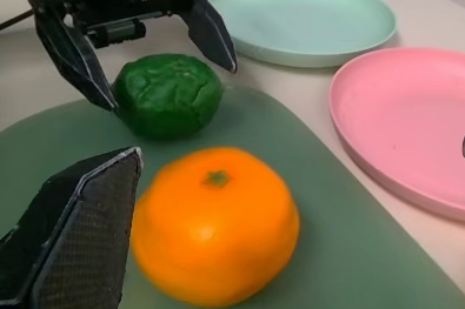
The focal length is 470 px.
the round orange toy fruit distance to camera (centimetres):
18.7
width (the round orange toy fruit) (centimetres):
7.0
